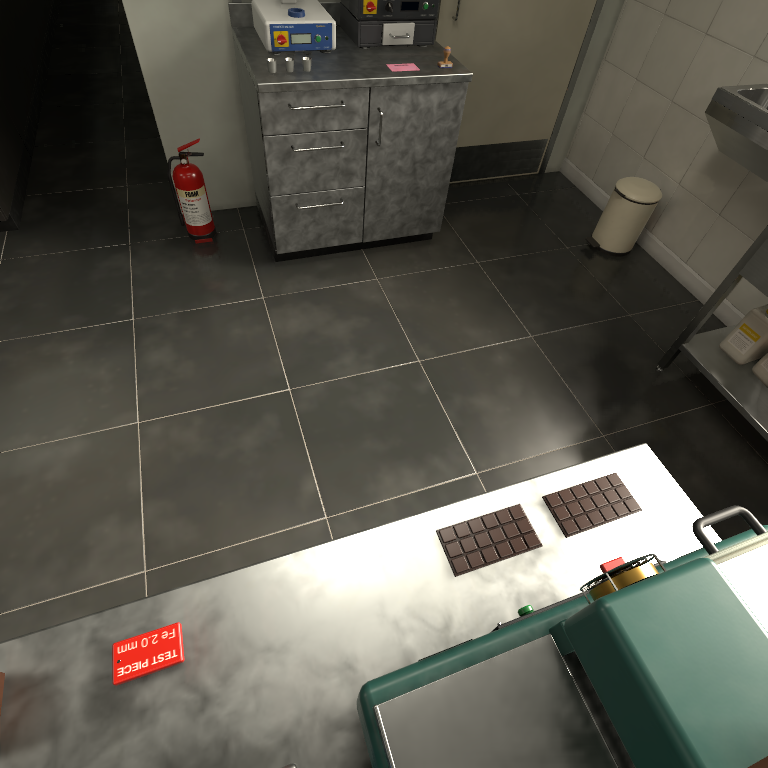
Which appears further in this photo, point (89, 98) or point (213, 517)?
point (89, 98)

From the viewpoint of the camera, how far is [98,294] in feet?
7.605

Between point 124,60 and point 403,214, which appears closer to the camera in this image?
point 403,214

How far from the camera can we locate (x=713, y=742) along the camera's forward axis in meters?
0.396

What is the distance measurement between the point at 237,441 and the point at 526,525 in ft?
4.454

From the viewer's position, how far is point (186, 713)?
59.9 centimetres

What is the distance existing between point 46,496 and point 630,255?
3138mm

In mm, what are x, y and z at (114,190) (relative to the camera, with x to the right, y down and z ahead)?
(-1622, -1165, 2880)

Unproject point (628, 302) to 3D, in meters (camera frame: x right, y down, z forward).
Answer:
(1.323, -0.441, 2.589)

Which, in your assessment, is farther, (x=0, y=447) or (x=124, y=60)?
(x=124, y=60)

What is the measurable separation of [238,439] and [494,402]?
1.084m

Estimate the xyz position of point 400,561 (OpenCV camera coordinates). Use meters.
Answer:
(0.025, 0.273, 0.736)

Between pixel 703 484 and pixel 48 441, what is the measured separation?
255.4cm

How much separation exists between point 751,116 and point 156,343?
2.629 meters

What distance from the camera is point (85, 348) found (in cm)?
210.4

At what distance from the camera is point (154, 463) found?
1787mm

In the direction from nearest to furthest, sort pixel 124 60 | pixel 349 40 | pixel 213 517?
pixel 213 517 < pixel 349 40 < pixel 124 60

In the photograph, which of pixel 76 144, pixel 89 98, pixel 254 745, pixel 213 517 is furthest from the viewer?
pixel 89 98

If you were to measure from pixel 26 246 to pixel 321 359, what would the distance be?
172.7cm

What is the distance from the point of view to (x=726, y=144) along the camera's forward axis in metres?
2.084

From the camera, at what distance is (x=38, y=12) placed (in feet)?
13.005

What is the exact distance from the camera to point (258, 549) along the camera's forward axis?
1.619 meters

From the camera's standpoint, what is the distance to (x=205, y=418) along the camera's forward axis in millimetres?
1928
